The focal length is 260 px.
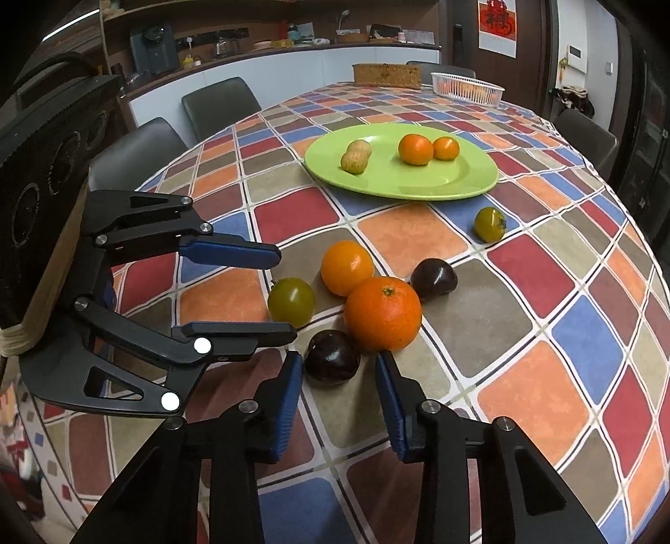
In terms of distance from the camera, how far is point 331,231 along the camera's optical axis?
0.20 metres

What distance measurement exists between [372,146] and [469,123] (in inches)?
11.47

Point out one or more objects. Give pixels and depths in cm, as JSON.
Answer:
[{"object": "dark plum", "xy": [331, 356], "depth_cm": 11.1}]

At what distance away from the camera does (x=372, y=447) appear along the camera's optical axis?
10.4 cm

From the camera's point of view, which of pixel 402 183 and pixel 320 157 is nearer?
pixel 402 183

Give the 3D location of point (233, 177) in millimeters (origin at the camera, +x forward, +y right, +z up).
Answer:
(293, -136, 144)

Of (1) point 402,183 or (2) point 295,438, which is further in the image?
(1) point 402,183

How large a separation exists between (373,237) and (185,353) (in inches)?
5.88

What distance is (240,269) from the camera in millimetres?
183

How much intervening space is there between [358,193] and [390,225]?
5.5cm

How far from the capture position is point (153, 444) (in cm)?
5.0

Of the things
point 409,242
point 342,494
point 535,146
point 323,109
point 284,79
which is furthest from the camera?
point 284,79

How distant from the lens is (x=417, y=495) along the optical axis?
86 millimetres

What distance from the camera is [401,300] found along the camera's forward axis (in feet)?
0.39

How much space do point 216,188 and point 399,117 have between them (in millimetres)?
364

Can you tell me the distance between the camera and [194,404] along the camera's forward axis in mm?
121

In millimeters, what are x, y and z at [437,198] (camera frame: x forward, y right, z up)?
(186, 78, 72)

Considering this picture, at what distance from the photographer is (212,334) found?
0.328 feet
